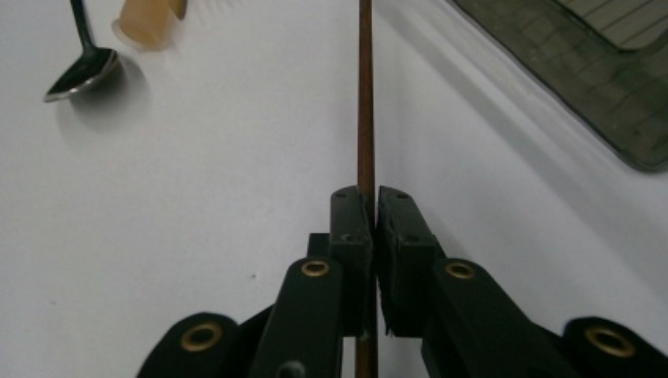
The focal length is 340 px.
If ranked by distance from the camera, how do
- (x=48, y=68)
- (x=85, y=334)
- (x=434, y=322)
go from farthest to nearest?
(x=48, y=68) → (x=85, y=334) → (x=434, y=322)

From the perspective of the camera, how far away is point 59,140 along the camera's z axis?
158mm

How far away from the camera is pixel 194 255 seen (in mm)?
130

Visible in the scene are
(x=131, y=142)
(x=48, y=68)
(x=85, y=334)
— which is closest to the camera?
(x=85, y=334)

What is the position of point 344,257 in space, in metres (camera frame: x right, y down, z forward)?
(0.002, 0.015, 0.074)

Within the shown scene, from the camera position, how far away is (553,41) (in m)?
0.130

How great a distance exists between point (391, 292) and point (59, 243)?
13.9cm

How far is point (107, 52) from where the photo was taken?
0.163 metres

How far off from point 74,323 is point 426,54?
180 mm

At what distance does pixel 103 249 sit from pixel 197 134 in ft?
0.197

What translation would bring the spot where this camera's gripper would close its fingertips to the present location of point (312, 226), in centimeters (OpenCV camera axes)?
(-1.7, 0.8, 1.9)

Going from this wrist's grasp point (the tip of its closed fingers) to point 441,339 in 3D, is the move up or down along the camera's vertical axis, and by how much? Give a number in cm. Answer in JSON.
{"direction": "down", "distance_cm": 2.2}

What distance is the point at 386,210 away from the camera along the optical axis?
0.291 feet

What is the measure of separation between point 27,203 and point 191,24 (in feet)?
0.376

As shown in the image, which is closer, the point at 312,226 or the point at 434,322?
the point at 434,322

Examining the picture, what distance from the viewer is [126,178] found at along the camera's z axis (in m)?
0.147

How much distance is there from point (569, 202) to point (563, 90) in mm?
47

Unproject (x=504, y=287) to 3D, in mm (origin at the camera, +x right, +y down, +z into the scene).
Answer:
(57, 33, 114)

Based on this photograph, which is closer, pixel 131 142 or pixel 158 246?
pixel 158 246

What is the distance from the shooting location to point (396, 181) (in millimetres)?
133

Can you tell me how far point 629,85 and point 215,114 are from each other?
159mm

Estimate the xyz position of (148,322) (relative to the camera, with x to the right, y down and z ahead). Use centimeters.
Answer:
(-6.6, 4.8, 12.2)

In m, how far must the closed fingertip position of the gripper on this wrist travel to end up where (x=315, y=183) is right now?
0.031

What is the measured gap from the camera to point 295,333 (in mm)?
52

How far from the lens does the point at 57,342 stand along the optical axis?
0.122 metres

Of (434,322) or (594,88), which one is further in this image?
(594,88)

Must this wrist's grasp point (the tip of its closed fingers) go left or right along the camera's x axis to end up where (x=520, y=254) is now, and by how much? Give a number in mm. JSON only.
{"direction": "right", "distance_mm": 56}
